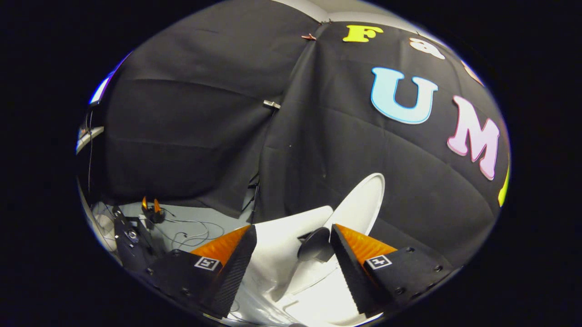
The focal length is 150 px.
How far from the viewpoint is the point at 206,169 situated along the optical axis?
0.859 meters

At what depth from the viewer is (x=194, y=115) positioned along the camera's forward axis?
0.620 m

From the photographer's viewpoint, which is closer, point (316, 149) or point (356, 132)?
point (356, 132)

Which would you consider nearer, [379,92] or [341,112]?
[379,92]

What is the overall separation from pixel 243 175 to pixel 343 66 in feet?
3.540

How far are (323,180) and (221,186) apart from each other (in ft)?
2.439

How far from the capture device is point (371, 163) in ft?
2.015

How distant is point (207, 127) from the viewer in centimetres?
71.3

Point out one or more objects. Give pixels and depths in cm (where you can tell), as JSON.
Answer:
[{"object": "dark stand", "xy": [129, 238]}, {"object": "small metal clip", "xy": [271, 104], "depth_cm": 85.0}, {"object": "pale floor", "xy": [209, 218], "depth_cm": 95.9}]

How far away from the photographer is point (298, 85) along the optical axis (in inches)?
33.23

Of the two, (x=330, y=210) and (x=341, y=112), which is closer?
(x=330, y=210)

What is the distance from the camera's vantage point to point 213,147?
2.631 feet

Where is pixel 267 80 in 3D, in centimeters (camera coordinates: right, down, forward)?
(-16.4, -60.6, 72.7)

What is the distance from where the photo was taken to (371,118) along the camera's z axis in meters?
0.601

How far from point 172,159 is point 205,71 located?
60.6 centimetres

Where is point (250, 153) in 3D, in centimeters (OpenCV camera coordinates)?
(-30.4, -12.7, 98.3)

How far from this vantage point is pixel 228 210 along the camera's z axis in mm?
1071

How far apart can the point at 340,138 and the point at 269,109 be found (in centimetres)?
49.3
